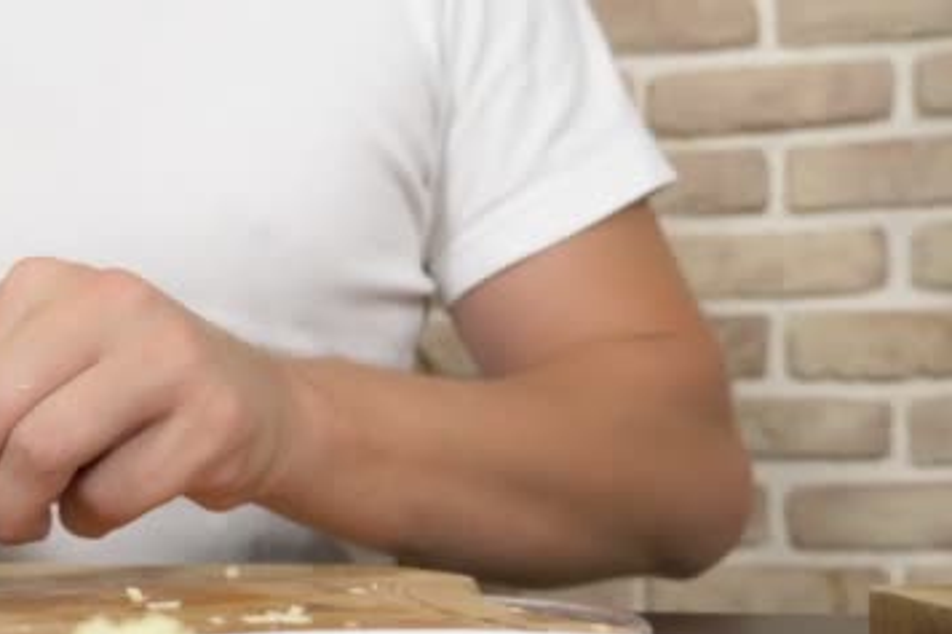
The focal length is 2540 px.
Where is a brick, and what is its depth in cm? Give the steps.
Position in the image: (771, 97)
Endpoints: (648, 108), (891, 89)
Size in pixels = √((891 - 648)² + (108 - 89)²) = 244 px
Real size ≈ 20.0 cm
Depth = focal length × real size / size in pixels = 2540 × 20.0 / 244 = 208.2 cm
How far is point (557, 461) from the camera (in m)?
1.64
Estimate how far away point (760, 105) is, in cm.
208.3
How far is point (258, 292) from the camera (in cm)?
176.1
